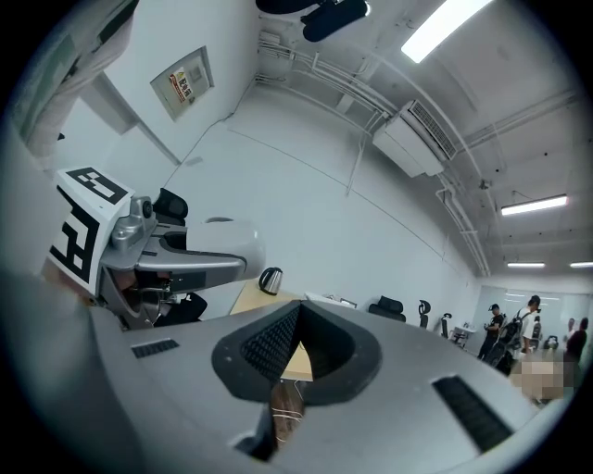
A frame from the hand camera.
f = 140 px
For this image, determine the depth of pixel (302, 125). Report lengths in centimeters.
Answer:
162.8
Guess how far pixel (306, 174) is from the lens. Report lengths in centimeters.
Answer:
159.5
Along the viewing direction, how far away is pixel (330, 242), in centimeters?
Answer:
160.4
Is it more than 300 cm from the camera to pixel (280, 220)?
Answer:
No.
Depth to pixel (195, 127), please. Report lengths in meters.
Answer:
1.094
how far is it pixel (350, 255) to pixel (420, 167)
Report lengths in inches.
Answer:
65.1
